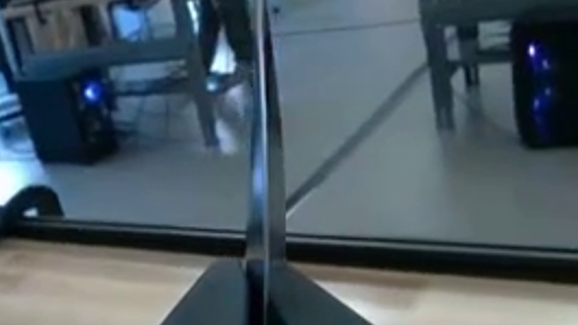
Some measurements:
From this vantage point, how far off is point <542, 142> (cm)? 298.4 centimetres
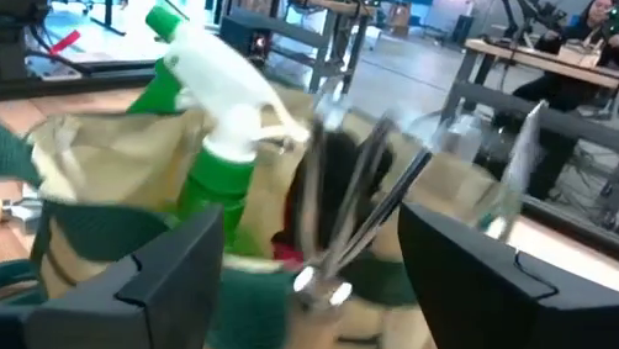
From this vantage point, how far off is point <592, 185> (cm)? 299.4 centimetres
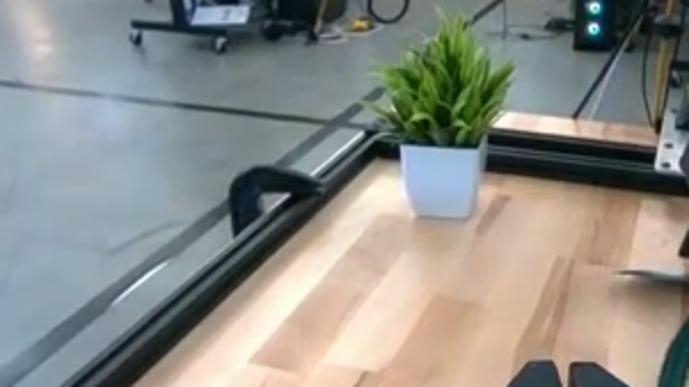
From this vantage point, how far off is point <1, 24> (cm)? 505.3 centimetres
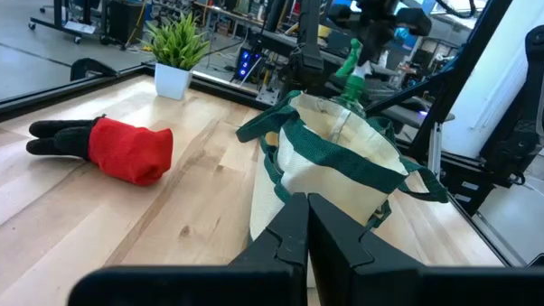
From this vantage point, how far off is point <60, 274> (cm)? 19.5 centimetres
